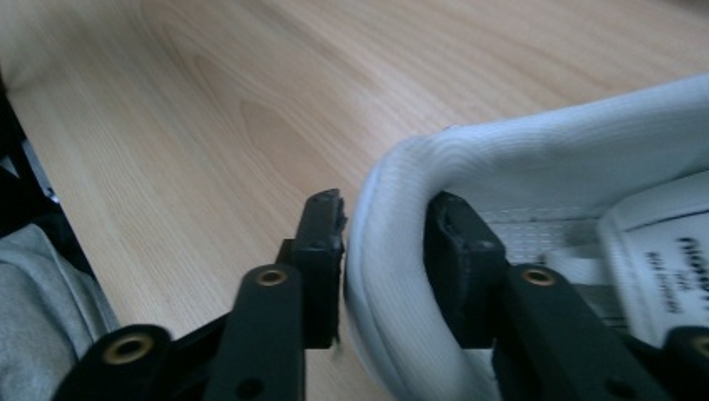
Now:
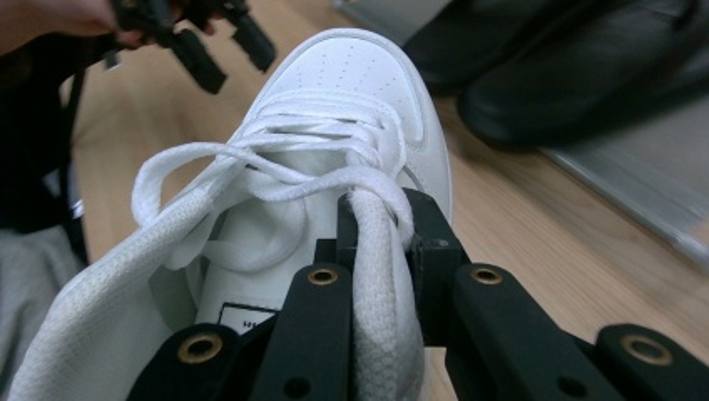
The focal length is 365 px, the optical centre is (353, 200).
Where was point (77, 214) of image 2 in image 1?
[56, 201]
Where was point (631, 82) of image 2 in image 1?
out of view
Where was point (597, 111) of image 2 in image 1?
out of view
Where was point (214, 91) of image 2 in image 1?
out of view
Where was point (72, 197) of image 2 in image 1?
[40, 180]
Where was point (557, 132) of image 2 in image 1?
out of view
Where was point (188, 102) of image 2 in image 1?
[171, 7]
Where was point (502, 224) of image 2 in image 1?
out of view
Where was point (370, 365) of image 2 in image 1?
moved
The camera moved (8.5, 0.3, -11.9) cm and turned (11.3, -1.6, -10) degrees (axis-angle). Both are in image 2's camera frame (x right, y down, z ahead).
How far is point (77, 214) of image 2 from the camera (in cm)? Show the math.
In image 1: (56, 201)
Lens distortion: small
With the camera's turn undone = (56, 201) rotated by (-11.3, 1.6, 10) degrees = (69, 222)
Parallax in x = 69 - 77 = -8 px, too small to triangulate
Estimated depth ≈ 38.0 cm
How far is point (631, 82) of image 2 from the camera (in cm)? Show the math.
In image 1: out of view, so can't triangulate
Estimated depth ≈ 25.1 cm
